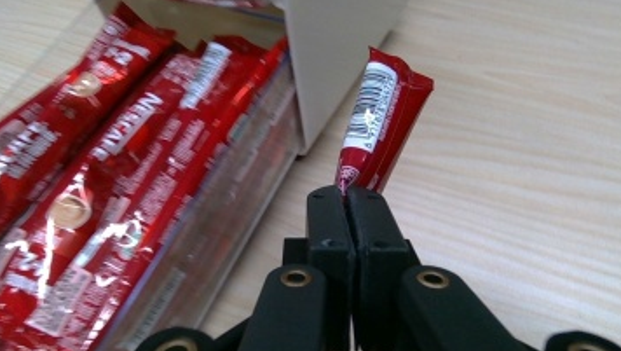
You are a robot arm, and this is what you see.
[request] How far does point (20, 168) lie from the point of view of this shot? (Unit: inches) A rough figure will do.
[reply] approx. 6in
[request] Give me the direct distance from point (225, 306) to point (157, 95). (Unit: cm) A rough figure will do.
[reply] approx. 11cm
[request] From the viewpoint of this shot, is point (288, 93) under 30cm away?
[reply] yep
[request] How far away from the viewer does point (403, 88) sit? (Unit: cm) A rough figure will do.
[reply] approx. 12cm
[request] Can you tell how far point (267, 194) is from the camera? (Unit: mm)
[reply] approx. 189mm
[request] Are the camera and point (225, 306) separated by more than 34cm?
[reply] nope
